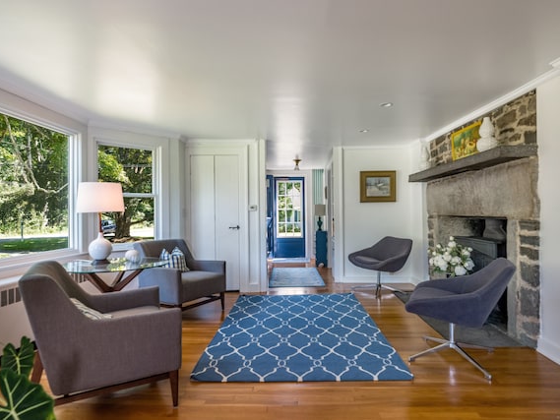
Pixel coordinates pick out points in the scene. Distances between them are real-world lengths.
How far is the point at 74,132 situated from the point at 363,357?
3629 millimetres

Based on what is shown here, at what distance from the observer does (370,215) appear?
5.30 metres

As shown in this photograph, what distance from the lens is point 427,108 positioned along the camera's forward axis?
338cm

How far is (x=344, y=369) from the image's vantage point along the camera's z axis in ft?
7.94

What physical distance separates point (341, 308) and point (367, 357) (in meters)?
1.27

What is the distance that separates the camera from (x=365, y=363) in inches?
98.8

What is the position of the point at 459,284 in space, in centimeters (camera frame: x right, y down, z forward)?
(153, 64, 289)

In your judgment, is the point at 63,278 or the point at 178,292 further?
the point at 178,292

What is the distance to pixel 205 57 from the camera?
2227 mm

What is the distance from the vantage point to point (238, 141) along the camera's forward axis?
15.7 feet

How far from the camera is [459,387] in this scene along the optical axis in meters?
2.21

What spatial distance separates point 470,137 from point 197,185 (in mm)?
3473

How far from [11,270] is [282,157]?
451 cm

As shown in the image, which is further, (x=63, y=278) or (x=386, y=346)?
(x=386, y=346)

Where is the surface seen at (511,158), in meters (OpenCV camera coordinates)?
(1.94, -0.43, 2.84)

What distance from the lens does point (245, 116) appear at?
11.8 feet

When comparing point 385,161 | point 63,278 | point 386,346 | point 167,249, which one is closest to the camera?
point 63,278

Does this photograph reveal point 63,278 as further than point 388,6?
Yes

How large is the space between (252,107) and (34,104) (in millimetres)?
1988

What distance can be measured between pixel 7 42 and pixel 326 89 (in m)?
2.19

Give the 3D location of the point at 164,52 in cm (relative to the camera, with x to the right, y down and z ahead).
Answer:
(-74, -101, 215)

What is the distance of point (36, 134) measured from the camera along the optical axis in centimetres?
320

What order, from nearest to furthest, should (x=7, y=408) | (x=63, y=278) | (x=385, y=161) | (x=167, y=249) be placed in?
(x=7, y=408), (x=63, y=278), (x=167, y=249), (x=385, y=161)
